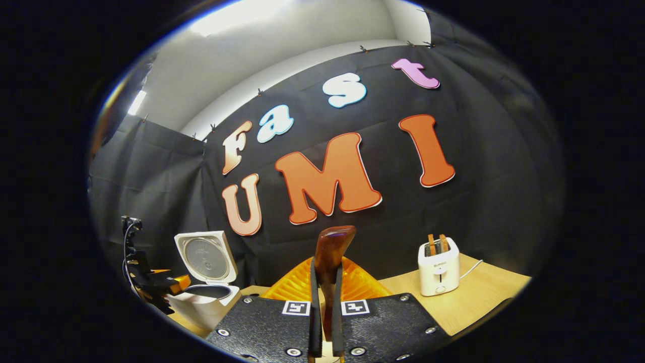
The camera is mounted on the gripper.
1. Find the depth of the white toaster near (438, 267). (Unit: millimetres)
about 315 millimetres
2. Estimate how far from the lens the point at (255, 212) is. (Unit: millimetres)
about 785 millimetres
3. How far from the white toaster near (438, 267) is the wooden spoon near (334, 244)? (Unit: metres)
about 0.441 metres
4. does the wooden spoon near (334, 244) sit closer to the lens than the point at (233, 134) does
yep
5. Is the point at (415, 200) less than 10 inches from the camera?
nope
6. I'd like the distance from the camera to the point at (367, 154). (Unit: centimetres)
about 64.8 centimetres
